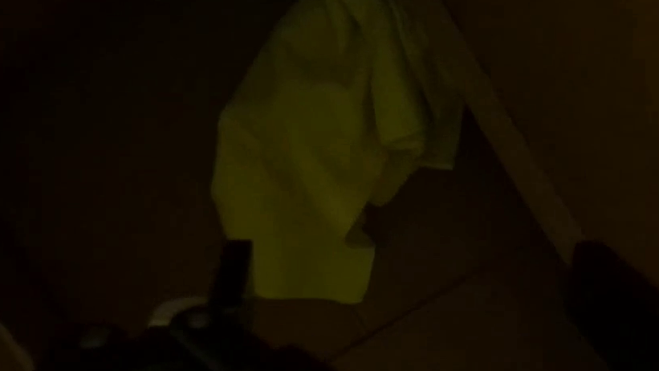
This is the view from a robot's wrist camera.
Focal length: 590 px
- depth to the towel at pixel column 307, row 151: 35.9 centimetres.
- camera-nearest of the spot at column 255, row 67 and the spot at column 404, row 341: The spot at column 255, row 67.
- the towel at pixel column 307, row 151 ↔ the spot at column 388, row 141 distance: 5.0 centimetres.
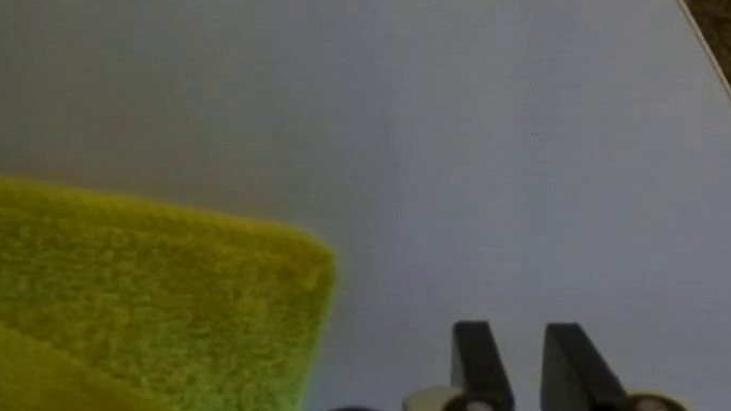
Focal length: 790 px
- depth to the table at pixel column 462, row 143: 18.5 centimetres.
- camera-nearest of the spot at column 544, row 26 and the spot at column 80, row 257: The spot at column 80, row 257.
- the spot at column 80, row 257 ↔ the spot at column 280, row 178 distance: 4.3 centimetres.
